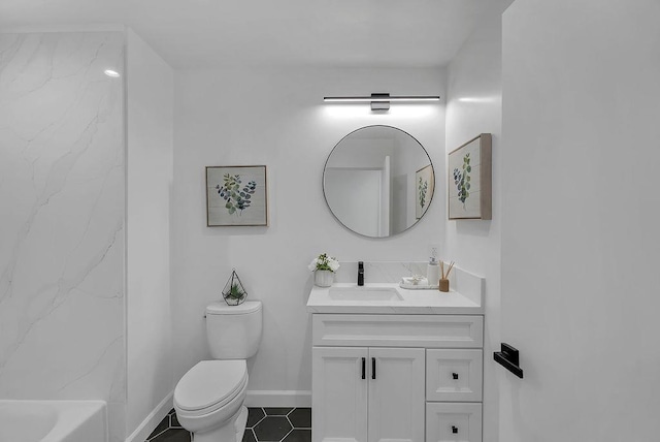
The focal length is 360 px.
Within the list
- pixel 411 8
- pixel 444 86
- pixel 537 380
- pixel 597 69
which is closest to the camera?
pixel 597 69

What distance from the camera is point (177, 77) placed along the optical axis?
258 cm

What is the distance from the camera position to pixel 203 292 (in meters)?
2.58

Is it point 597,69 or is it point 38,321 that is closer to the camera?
point 597,69

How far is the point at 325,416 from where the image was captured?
194 cm

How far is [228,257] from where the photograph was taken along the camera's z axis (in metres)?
2.59

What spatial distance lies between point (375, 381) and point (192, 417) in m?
0.94

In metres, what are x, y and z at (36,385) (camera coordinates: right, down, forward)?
(-1.66, 0.93, 2.01)

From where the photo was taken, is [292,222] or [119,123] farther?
[292,222]

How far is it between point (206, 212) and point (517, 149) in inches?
83.1

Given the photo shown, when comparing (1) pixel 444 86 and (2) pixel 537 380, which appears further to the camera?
(1) pixel 444 86

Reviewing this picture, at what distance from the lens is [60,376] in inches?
78.8

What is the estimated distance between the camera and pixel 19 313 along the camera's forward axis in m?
2.01

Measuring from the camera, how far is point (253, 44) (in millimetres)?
2244

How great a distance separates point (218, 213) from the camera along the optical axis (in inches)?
101

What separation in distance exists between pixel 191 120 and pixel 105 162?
759mm

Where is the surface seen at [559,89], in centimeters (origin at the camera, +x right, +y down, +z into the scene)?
(56, -32, 87)

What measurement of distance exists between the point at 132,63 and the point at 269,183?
108cm

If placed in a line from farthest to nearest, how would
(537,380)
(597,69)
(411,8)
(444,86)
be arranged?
1. (444,86)
2. (411,8)
3. (537,380)
4. (597,69)

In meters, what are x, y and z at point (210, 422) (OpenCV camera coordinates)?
(-0.58, 0.99, 1.75)

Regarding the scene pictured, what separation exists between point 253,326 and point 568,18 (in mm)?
2246

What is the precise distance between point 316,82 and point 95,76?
1358mm

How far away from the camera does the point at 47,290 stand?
201 centimetres
